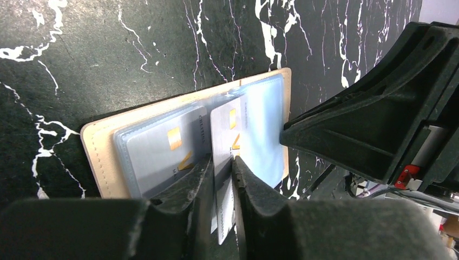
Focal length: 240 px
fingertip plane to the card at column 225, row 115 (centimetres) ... 1.6
